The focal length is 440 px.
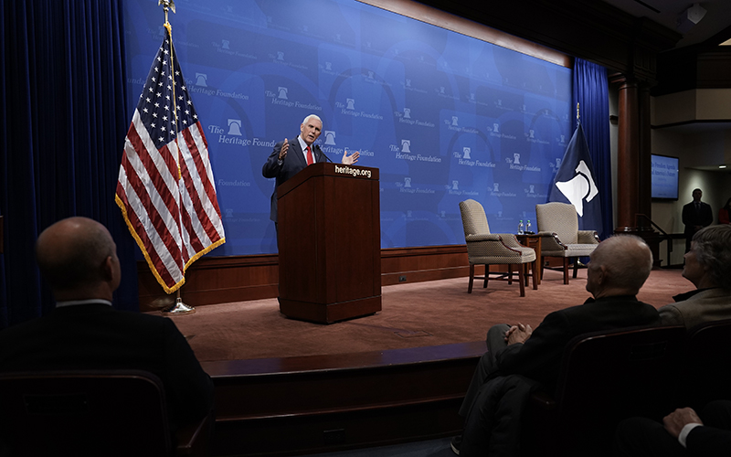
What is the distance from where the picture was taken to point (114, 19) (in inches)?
147

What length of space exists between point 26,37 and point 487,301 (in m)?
4.36

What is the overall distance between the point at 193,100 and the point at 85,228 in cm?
351

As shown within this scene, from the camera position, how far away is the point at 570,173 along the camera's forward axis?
7.16 m

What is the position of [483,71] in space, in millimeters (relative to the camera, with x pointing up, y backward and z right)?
(2286, -6395, 1726)

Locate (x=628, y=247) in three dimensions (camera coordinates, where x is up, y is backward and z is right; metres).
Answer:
(-0.06, -1.43, 0.86)

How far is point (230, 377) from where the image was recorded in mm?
1978

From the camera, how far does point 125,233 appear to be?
371 centimetres

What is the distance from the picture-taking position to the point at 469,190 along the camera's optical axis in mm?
6258

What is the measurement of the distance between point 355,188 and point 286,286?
946 mm

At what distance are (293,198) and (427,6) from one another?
3.88 m

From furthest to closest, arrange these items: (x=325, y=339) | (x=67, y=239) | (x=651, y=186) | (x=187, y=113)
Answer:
1. (x=651, y=186)
2. (x=187, y=113)
3. (x=325, y=339)
4. (x=67, y=239)

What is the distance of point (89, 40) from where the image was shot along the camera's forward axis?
3.58 metres

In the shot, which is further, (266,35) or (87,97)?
(266,35)

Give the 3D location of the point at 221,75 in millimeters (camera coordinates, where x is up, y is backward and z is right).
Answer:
(1510, -4324, -1420)

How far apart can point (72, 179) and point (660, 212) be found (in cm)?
1036

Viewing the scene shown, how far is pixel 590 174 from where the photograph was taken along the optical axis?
286 inches

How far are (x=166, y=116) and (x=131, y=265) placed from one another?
1.32 meters

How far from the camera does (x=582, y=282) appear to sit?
571cm

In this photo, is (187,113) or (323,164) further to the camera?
(187,113)

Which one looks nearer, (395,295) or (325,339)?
(325,339)

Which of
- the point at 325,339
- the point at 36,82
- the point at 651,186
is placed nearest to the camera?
the point at 325,339

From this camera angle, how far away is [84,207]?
353 centimetres
